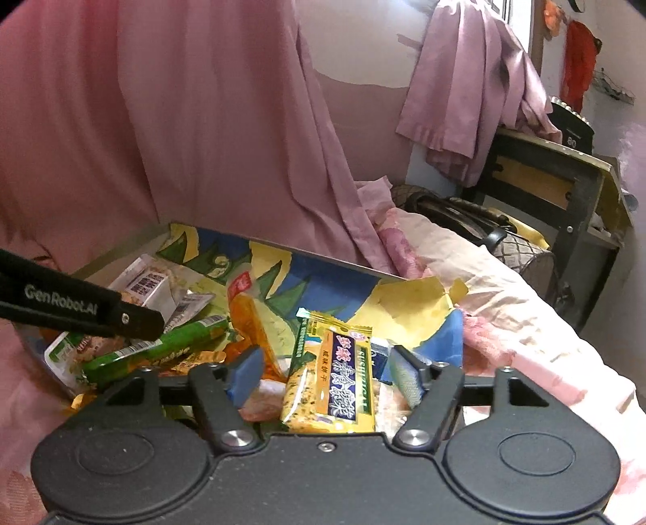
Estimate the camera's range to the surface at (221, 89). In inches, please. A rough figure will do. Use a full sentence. From where the picture was taken, the surface at (221, 89) is about 14 in away.
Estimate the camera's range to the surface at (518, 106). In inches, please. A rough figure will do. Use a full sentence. From where the picture was taken, the surface at (518, 106) is about 20 in away.
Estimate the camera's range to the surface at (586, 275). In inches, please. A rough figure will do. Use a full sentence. From where the picture was taken, the surface at (586, 275) is about 47 in away.
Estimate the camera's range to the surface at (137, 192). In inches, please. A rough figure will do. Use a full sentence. From where the picture was taken, the surface at (137, 192) is about 15 in away.
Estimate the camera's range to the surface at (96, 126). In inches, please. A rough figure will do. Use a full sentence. From where the picture was taken, the surface at (96, 126) is about 12 in away.
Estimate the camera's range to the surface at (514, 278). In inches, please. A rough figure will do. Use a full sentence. From where the picture was taken, the surface at (514, 278) is about 12 in away.
